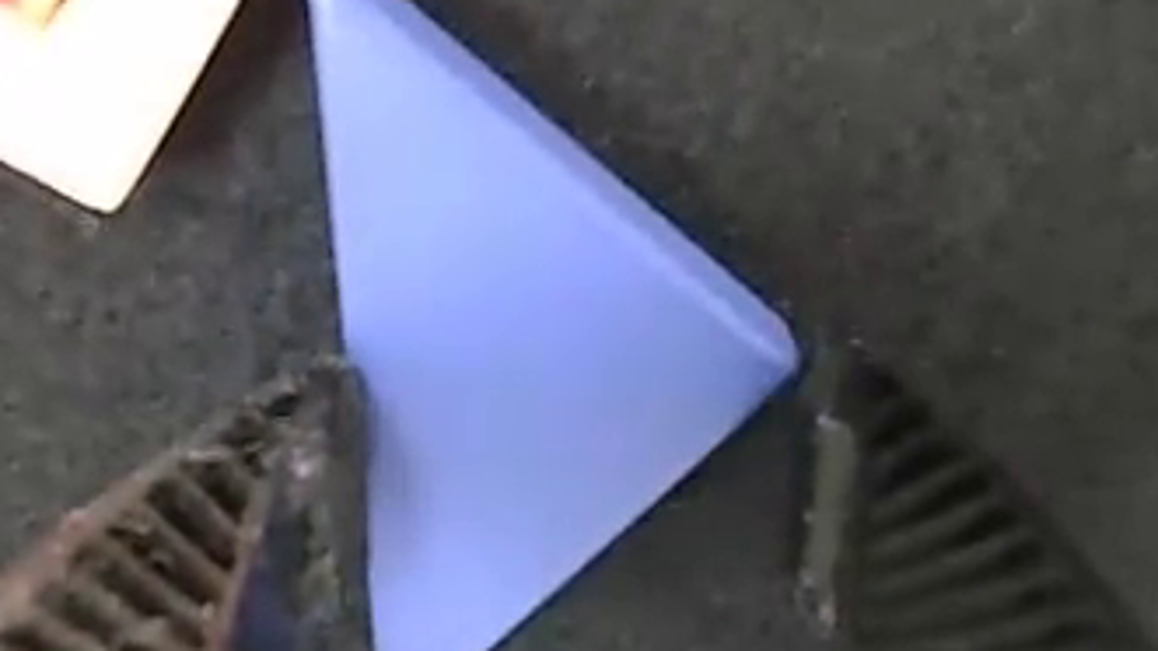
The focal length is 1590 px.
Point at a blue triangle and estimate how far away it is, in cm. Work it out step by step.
Location: (551, 351)
Edge pixels: (346, 337), (749, 296)
Size in the image = √((749 − 346)² + (337 − 296)²) = 405 px
Physical size ≈ 3.1 cm
Depth = focal length × physical size ÷ size in the image = 1590 × 3.1 ÷ 405 = 12.2 cm
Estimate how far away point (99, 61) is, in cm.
11.3
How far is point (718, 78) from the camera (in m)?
0.119
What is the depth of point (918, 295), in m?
0.125
